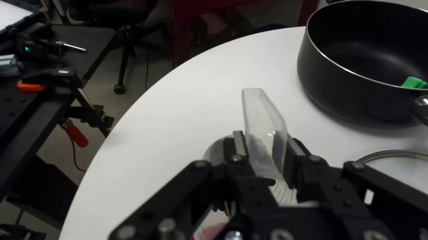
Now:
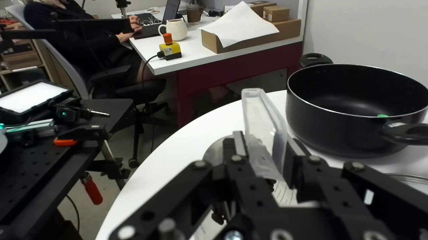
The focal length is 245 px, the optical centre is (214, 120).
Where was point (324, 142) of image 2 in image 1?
[337, 106]
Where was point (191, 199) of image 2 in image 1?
on the gripper
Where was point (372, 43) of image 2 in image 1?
out of view
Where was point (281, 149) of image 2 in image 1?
on the gripper
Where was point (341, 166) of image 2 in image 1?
[350, 136]
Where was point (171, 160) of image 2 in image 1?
[159, 111]
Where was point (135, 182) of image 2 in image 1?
[118, 135]
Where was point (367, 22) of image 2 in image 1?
out of view
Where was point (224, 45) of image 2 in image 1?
out of view
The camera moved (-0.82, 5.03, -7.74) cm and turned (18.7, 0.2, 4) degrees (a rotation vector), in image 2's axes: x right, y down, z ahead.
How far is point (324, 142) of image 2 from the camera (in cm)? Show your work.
Same point in image 1: (337, 106)
Lens distortion: small
Corrected for the turn = (337, 106) rotated by (-18.7, -0.2, -4) degrees = (341, 179)
Disparity in y = 179 - 142 = 37 px
Pixels from centre = 179 - 120 = 59 px
Depth = (focal length · move down - pixels from centre · move ahead) / disparity = (245 · 5.03 - 59 · (-7.74)) / 37 = (1232.35 - (-456.66)) / 37 = 1689.01 / 37 = 45.6 cm
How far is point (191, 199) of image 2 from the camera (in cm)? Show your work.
Same point in image 1: it moves with the camera, so can't triangulate
Depth by eye ≈ 9.9 cm
